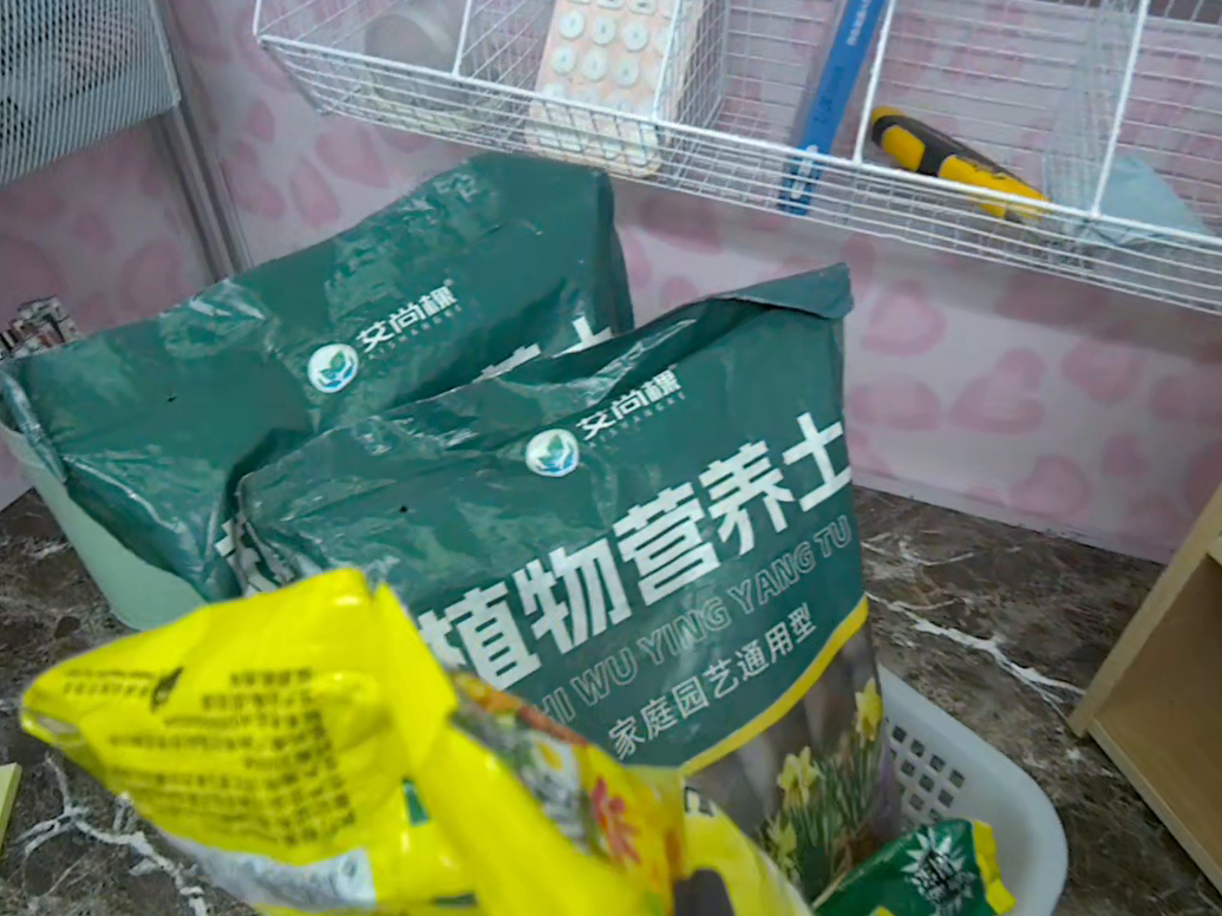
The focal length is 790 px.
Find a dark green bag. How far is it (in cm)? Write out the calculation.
Position in the image: (478, 279)
Edges: (73, 498), (621, 260)
Size in pixels = √((621 − 73)² + (498 − 260)²) = 597 px
Actual size ≈ 21.9 cm
Distance = focal length × actual size / size in pixels = 790 × 21.9 / 597 = 29.0 cm
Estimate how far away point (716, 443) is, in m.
0.291
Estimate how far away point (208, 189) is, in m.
0.735
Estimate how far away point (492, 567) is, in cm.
25.9
